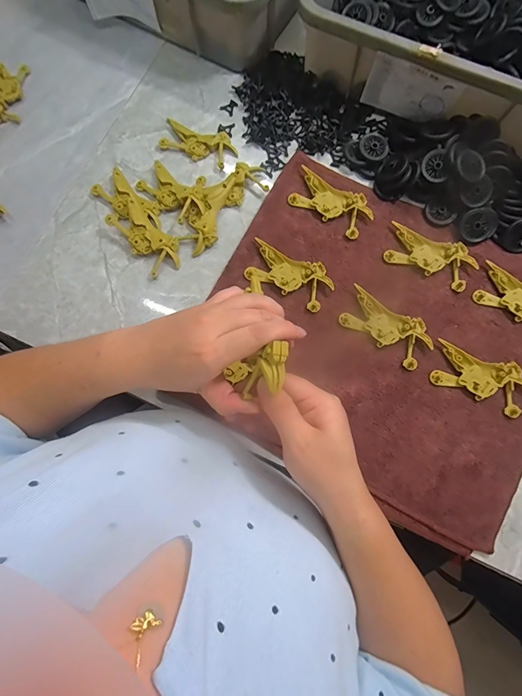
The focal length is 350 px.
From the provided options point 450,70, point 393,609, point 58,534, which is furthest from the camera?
point 450,70

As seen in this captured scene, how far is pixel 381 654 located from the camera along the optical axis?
0.277 metres

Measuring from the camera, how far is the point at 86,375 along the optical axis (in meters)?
0.281

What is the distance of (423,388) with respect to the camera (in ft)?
1.267

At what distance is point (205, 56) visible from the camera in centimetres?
48.6

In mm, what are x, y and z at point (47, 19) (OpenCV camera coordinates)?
(-319, -493, 521)

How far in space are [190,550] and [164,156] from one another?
460mm

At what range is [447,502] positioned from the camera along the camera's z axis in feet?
1.157

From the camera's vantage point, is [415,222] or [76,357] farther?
[415,222]

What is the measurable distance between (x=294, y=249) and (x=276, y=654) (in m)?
0.371

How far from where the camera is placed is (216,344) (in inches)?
9.76

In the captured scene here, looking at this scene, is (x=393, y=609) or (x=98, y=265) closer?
(x=393, y=609)

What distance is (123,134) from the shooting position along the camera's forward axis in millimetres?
468

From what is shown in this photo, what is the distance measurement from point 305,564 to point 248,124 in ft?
1.657

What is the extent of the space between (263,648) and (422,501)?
0.234m

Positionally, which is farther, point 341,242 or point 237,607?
point 341,242

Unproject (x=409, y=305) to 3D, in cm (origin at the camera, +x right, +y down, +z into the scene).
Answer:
(17.3, -5.0, 40.4)

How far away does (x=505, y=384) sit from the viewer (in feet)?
1.238

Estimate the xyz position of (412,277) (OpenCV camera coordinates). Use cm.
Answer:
(17.9, -8.3, 41.0)

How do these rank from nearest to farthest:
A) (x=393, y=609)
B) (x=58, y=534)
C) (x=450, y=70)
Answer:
(x=58, y=534)
(x=393, y=609)
(x=450, y=70)

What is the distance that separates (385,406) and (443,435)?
0.221 feet

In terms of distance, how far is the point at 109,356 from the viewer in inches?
10.87

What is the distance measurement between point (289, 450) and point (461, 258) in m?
0.318
